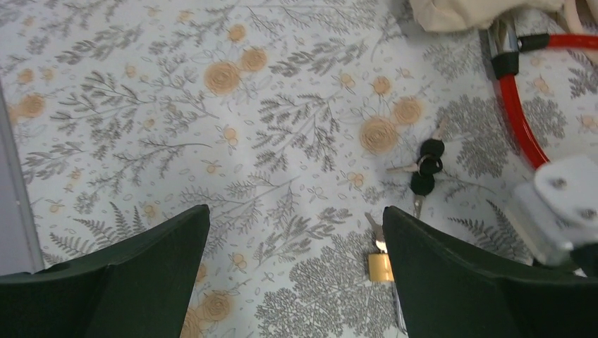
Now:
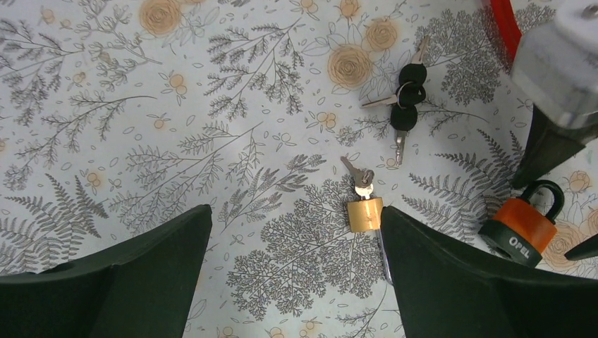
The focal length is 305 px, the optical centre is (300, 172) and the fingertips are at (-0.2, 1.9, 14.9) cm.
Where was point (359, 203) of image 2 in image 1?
[378, 255]
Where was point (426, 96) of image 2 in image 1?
[443, 167]
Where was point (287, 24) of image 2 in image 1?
[327, 95]
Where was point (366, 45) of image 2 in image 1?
[393, 118]
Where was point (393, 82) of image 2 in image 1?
[415, 152]
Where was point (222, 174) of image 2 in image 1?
[261, 218]
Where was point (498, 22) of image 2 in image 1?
[508, 111]
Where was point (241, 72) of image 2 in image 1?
[285, 132]
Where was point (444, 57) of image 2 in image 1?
[460, 135]
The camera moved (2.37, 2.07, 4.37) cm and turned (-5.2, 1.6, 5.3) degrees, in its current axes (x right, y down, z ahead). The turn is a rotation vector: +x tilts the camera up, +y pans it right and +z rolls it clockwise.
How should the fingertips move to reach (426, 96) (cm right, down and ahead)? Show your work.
Match in image 1: (443, 167)
Lens distortion: small
Without the rotation = (443, 167) rotated by (5.2, -1.6, -5.3) degrees = (431, 127)
Shift in y = 127 - 96 = 31 px
Pixels from centre = 127 - 172 = -45 px
Depth = (focal length * move down - pixels from centre * move ahead) / shift = (305 * 2.07 - (-45) * 4.37) / 31 = (631.35 - (-196.65)) / 31 = 828 / 31 = 26.7 cm
Right of the camera = (x - centre x) * depth / focal length = (426 - 300) * 26.7 / 305 = 11.0 cm
Down from the camera = (y - centre y) * depth / focal length = (96 - 172) * 26.7 / 305 = -6.7 cm
From the fingertips = (right, down, depth) - fingertips = (11.0, -6.7, 26.7) - (-0.2, 1.9, 14.9) = (11.2, -8.6, 11.8) cm
Would closing now pinch that exact spot? no
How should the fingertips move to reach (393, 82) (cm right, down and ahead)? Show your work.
Match in image 1: (415, 152)
Lens distortion: small
Without the rotation = (415, 152) rotated by (5.2, -1.6, -5.3) degrees = (403, 114)
Shift in y = 114 - 82 = 32 px
Pixels from centre = 114 - 172 = -58 px
Depth = (focal length * move down - pixels from centre * move ahead) / shift = (305 * 2.07 - (-58) * 4.37) / 32 = (631.35 - (-253.46)) / 32 = 884.81 / 32 = 27.7 cm
Right of the camera = (x - centre x) * depth / focal length = (393 - 300) * 27.7 / 305 = 8.4 cm
Down from the camera = (y - centre y) * depth / focal length = (82 - 172) * 27.7 / 305 = -8.2 cm
From the fingertips = (right, down, depth) - fingertips = (8.4, -8.2, 27.7) - (-0.2, 1.9, 14.9) = (8.6, -10.1, 12.8) cm
Would closing now pinch that exact spot? no
